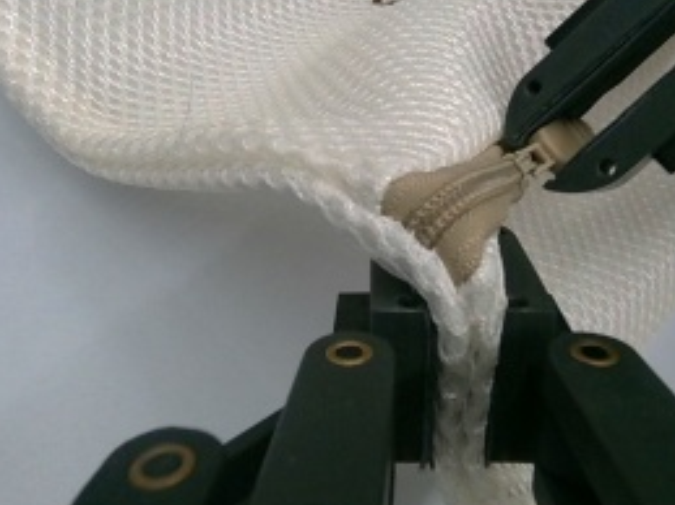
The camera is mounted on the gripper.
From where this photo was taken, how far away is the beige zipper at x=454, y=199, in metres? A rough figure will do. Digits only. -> 0.08
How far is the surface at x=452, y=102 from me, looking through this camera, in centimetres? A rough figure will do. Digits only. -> 10
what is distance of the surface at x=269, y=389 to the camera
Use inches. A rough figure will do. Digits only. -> 5
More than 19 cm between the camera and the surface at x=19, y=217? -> No
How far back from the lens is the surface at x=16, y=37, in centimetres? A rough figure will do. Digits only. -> 12
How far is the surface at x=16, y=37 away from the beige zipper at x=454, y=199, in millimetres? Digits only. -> 102
